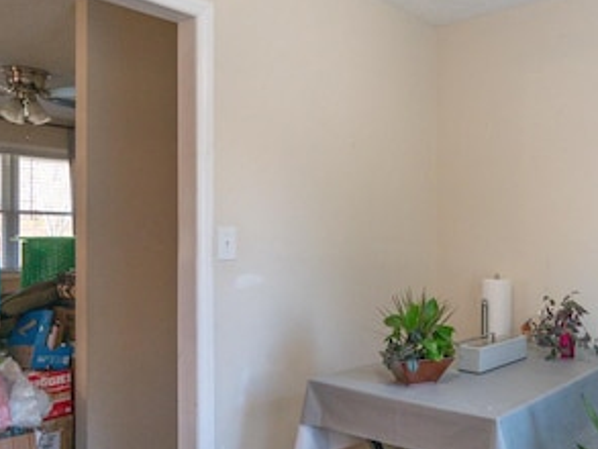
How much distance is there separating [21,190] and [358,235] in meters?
4.28

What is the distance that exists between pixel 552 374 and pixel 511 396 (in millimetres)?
353

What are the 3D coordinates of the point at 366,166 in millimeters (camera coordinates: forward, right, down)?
(2773, 341, -280)

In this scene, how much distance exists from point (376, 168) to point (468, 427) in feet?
5.09

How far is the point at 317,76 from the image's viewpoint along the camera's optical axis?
258 cm

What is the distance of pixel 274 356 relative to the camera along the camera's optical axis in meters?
2.41

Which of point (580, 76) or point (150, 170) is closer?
point (580, 76)

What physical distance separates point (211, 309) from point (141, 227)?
1193 millimetres

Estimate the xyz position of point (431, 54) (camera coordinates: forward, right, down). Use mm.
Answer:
(3089, 739, -938)

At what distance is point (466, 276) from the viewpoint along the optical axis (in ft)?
9.66

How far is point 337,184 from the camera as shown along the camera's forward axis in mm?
2653

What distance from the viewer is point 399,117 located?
2933 millimetres

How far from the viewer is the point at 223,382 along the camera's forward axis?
2241 millimetres

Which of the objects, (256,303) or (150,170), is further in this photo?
(150,170)

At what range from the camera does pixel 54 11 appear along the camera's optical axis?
3348 mm

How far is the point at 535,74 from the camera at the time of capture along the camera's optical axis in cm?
263

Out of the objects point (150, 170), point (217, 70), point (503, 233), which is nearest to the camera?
point (217, 70)

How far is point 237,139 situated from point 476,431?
1.38 m

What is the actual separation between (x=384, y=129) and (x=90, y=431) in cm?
204

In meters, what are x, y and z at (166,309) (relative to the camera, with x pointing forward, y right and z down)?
(3.33, -0.66, 0.46)

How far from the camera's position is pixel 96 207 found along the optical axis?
310cm

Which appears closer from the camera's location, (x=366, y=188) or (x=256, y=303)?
(x=256, y=303)

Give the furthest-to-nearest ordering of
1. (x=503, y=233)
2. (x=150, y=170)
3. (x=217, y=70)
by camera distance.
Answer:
(x=150, y=170) → (x=503, y=233) → (x=217, y=70)
